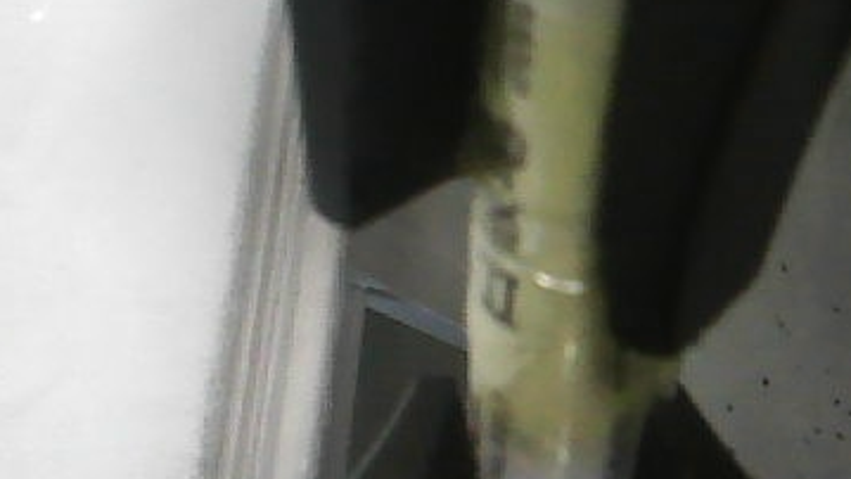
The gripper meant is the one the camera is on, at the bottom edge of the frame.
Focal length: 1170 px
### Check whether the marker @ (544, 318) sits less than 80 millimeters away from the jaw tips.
Yes.

